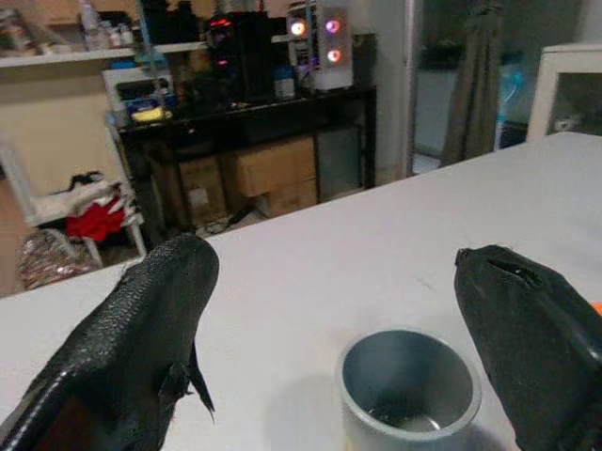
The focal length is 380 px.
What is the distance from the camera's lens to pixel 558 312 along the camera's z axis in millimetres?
67

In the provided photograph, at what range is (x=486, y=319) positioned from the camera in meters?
0.087

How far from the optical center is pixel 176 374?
0.074 metres

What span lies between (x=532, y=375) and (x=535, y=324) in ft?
0.033

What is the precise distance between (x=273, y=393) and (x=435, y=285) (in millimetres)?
228

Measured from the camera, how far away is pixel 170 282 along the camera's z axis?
0.076 meters

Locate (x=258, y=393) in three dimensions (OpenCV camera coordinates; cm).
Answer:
(-4.0, 14.5, 33.0)

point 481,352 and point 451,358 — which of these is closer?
point 481,352

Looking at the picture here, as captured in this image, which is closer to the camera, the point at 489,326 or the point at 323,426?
the point at 489,326

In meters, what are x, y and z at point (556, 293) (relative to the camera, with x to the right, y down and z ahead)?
(0.047, 0.013, 0.071)

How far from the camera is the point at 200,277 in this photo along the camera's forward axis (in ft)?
0.295

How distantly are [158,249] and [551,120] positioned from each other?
1472 mm

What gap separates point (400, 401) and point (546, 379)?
25.4cm

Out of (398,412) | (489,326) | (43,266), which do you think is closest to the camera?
(489,326)

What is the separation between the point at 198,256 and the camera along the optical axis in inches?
3.54

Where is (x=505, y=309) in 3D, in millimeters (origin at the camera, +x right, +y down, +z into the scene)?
(42, 18, 80)

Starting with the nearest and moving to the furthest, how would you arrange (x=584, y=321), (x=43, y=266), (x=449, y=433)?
(x=584, y=321)
(x=449, y=433)
(x=43, y=266)

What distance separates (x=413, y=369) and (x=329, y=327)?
12.6cm

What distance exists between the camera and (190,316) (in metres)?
0.083

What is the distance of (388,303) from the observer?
16.77 inches

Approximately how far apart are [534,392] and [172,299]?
7.1 cm

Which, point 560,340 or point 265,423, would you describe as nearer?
point 560,340

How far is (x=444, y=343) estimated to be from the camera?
0.858ft
